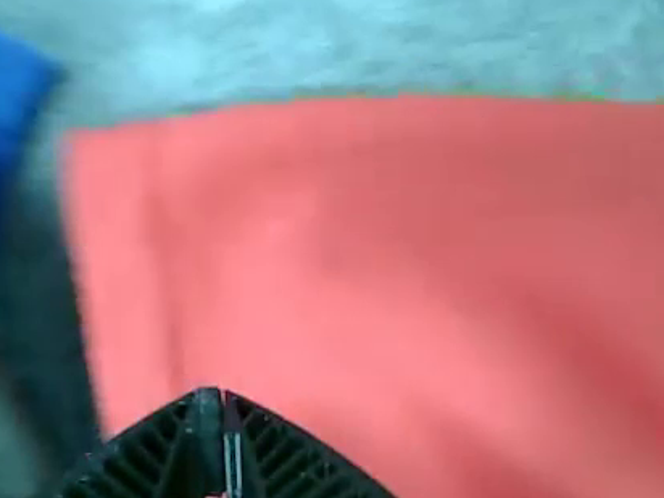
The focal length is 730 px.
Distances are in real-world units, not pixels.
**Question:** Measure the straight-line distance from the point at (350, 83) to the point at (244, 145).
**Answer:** approximately 2.6 cm

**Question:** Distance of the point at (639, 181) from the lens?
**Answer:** approximately 16.5 cm

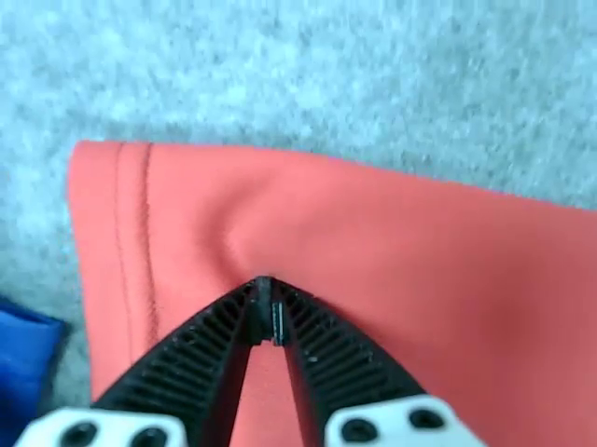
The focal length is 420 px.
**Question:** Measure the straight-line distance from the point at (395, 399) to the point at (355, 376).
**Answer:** approximately 1.0 cm

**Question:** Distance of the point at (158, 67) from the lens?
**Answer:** approximately 12.5 cm

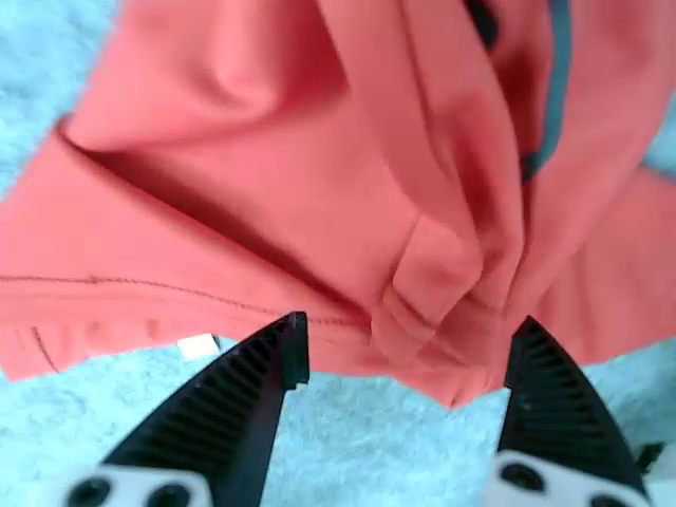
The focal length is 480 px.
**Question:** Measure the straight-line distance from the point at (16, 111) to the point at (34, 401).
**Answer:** approximately 12.6 cm

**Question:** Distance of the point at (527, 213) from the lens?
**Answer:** approximately 15.5 cm

